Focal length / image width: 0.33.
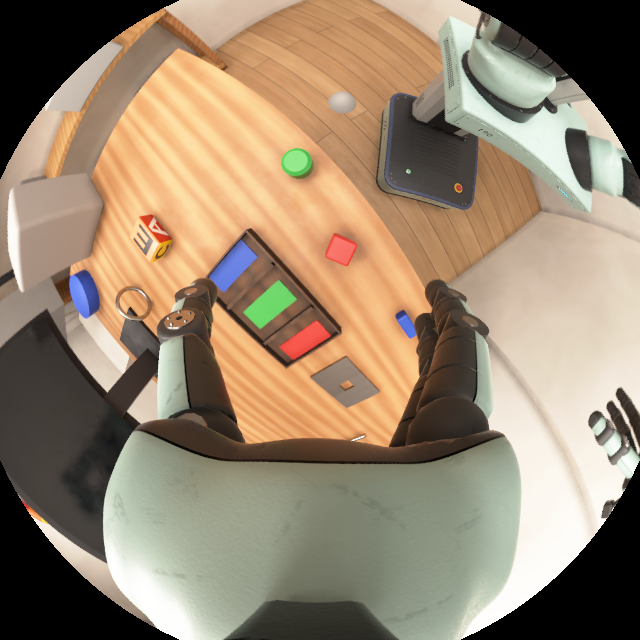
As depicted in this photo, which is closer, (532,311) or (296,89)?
(532,311)

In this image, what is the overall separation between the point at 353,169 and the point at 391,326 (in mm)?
1017

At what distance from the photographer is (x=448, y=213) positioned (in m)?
0.995

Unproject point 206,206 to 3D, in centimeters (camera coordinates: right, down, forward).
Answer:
(-18.1, -18.1, 26.8)

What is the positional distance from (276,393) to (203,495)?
0.468 meters

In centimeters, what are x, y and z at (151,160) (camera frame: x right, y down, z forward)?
(-30.8, -29.2, 21.5)

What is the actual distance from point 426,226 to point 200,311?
1305 mm

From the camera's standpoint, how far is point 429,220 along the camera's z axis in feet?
3.393

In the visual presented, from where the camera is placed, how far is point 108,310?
38.3cm

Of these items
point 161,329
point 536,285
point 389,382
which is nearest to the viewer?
point 161,329

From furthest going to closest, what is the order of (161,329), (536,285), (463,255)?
(463,255), (536,285), (161,329)

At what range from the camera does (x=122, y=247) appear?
0.297m

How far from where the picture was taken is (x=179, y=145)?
0.686 feet

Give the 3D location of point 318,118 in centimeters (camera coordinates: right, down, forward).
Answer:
(-0.8, -111.4, 78.5)

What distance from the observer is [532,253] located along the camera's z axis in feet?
2.465

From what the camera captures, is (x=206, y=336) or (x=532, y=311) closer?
(x=206, y=336)

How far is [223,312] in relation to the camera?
0.361 m

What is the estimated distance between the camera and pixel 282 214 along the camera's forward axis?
0.276m

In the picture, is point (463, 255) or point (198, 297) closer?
point (198, 297)

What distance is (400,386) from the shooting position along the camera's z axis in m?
0.428

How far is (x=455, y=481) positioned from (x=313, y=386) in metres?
0.431

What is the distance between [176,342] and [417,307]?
347 millimetres

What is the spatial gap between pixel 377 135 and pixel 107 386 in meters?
2.833
